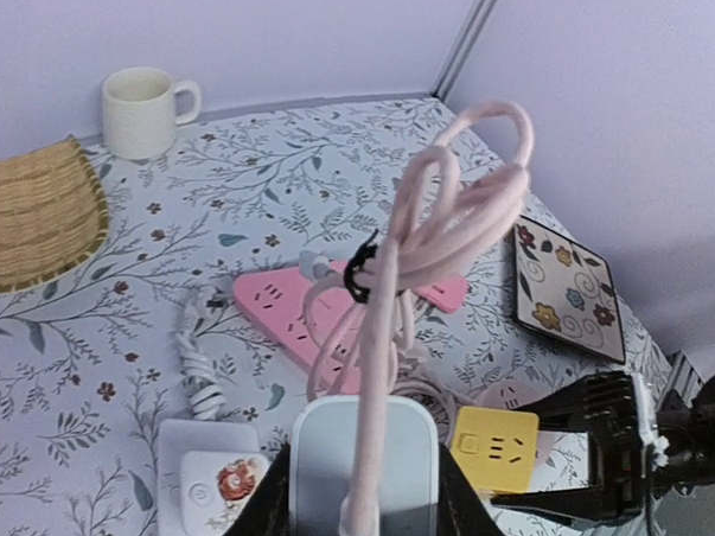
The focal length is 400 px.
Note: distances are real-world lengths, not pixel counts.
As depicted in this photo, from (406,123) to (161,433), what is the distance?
0.61 meters

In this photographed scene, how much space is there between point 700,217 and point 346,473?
698 millimetres

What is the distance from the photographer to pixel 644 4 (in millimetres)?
434

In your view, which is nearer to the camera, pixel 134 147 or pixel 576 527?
pixel 576 527

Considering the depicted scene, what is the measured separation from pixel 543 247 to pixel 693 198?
27.7cm

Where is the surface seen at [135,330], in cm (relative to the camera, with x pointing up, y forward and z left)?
(-5.8, 33.1, 20.3)

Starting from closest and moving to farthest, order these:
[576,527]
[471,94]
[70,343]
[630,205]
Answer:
[576,527] → [70,343] → [630,205] → [471,94]

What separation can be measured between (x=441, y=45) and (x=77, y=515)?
895 mm

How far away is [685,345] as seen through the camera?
55.2 centimetres

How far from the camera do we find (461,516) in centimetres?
6.2

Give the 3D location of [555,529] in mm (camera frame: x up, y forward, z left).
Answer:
(-277, 330, -207)

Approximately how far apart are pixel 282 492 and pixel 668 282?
736mm

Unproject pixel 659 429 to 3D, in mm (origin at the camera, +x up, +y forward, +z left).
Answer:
(-109, 202, -200)

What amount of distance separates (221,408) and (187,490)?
0.12 m

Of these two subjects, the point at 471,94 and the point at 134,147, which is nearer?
the point at 134,147

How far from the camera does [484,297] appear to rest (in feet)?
1.61

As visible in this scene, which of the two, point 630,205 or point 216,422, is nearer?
point 216,422

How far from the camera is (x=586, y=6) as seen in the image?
515 mm

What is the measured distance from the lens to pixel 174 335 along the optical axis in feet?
1.12

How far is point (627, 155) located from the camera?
0.56 m

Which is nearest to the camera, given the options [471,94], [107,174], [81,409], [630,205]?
[81,409]

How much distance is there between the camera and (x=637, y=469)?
0.621ft

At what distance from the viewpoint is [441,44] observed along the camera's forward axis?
0.71 m
